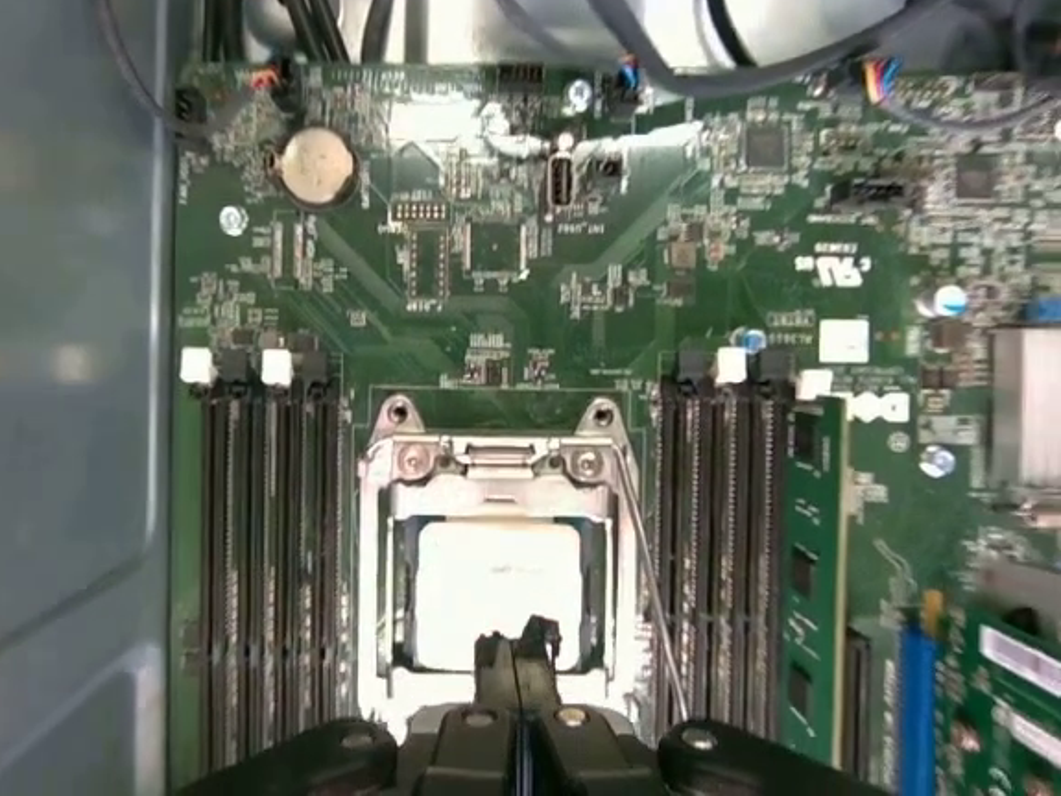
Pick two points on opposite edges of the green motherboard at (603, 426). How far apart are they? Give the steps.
Real size ≈ 22.6 cm
Edge pixels: (174, 423), (990, 430)
Size in the image = √((990 - 174)² + (430 - 423)²) = 816 px
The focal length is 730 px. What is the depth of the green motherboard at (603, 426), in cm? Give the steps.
Depth = focal length × real size / size in the image = 730 × 22.6 / 816 = 20.2 cm
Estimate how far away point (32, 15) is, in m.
0.141
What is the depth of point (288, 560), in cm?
20.1
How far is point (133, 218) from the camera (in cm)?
18.5
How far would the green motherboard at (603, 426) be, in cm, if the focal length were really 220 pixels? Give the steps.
Depth = focal length × real size / size in the image = 220 × 22.6 / 816 = 6.1 cm
